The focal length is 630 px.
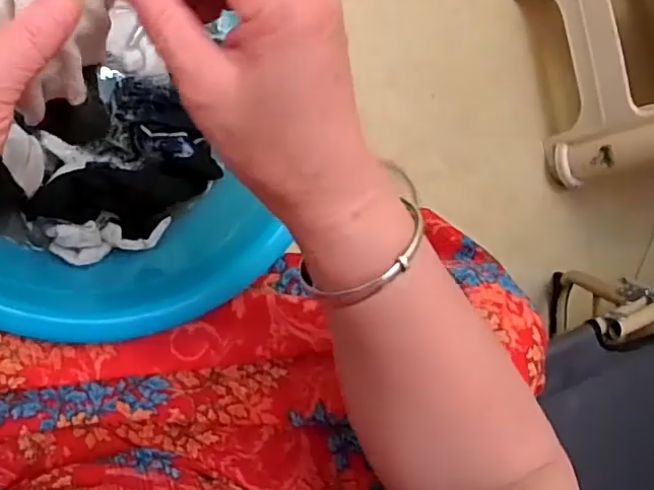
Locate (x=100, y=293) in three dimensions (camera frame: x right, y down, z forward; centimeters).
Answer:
(-15.9, 3.7, 42.7)

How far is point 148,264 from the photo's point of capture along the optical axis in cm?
45.2

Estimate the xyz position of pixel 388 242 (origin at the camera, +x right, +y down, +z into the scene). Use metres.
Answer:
(0.025, -0.001, 0.255)

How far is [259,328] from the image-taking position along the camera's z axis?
0.411 m

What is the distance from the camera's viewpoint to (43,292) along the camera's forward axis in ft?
1.325

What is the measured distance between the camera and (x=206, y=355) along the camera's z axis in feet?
1.363

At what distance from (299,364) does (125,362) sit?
115 millimetres

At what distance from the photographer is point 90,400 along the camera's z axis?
41.4cm

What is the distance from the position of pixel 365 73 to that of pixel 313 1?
62.5 cm

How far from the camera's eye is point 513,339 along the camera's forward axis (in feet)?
1.192

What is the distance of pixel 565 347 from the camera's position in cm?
65.5

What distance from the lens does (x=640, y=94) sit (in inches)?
38.65

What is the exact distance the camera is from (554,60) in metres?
0.932

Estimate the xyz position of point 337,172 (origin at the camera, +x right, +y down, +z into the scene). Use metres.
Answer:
(0.004, -0.026, 0.232)
